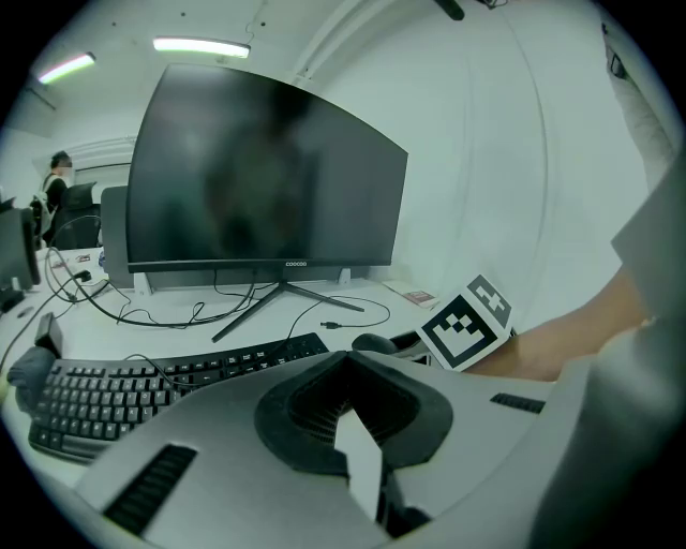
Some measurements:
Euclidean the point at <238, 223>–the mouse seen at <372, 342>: 0.295 m
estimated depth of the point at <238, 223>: 0.232 m
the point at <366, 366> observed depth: 0.081 m
